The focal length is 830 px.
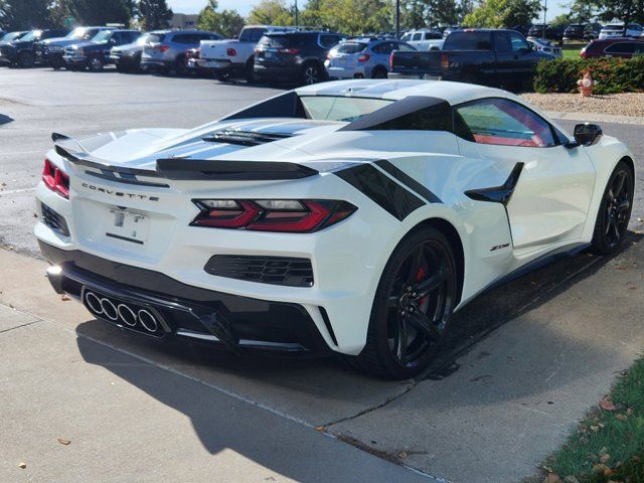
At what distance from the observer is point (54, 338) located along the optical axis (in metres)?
4.70

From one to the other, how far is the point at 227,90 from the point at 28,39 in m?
20.5

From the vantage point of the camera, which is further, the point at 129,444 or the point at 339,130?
the point at 339,130

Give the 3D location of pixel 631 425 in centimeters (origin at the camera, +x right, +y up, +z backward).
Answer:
(135, -80, -362)

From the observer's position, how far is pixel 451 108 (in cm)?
475

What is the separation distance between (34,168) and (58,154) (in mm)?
6230

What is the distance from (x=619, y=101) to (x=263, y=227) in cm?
1714

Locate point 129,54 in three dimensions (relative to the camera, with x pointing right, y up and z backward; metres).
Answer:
(-7.96, 7.71, -34.12)

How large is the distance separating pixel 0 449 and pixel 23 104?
17903 mm

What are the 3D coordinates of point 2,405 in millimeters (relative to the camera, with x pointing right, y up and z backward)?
(-1504, -770, -3891)

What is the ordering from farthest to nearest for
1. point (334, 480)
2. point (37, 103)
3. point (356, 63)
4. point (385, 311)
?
point (356, 63)
point (37, 103)
point (385, 311)
point (334, 480)

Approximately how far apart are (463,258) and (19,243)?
4.03 metres

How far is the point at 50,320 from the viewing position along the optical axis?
16.4 feet

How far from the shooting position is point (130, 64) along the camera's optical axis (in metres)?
34.5

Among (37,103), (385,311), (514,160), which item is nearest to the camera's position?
(385,311)

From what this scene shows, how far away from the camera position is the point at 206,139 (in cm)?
462

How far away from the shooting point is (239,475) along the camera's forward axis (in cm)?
330

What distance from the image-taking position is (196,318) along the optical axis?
3744 millimetres

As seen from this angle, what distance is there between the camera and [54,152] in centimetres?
470

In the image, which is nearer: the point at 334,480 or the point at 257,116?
the point at 334,480

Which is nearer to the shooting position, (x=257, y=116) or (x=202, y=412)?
(x=202, y=412)

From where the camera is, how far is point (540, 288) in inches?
225

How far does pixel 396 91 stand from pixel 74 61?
33668 mm
